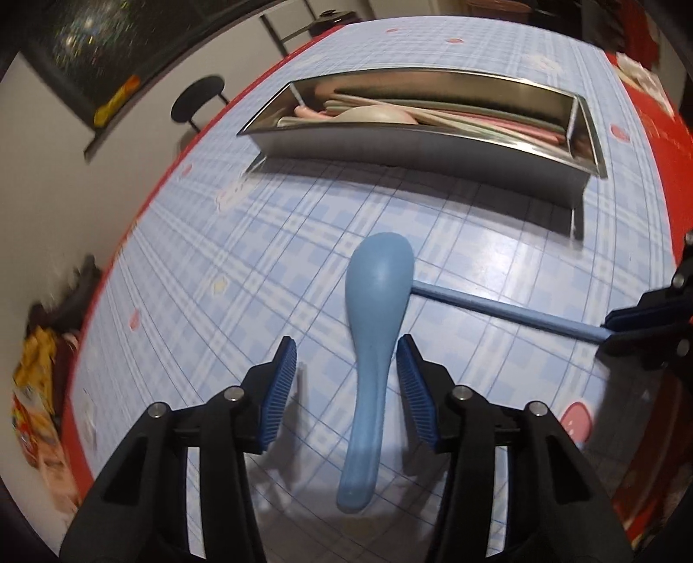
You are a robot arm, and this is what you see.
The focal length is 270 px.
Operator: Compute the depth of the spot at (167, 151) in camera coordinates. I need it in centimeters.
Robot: 86.6
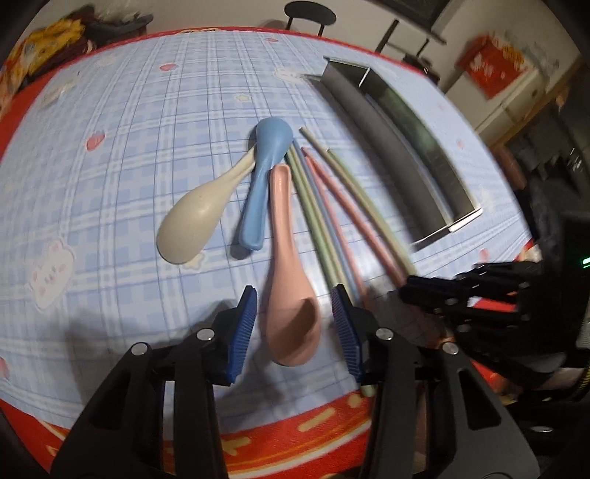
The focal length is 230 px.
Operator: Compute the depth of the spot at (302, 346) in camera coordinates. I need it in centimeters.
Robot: 13.1
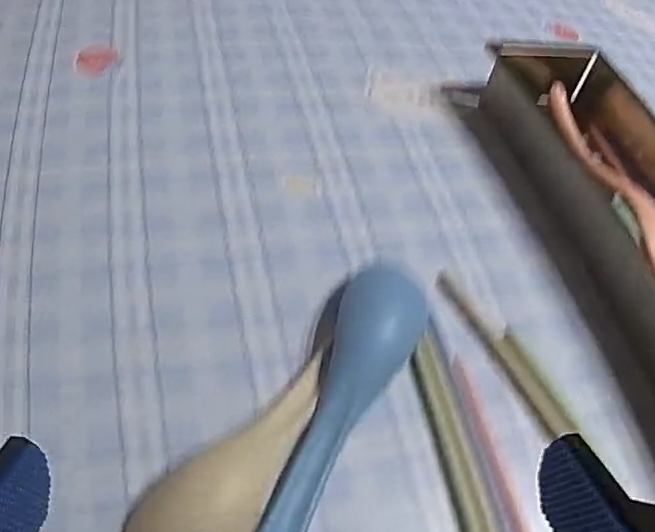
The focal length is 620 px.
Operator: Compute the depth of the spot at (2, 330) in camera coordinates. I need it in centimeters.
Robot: 22.3
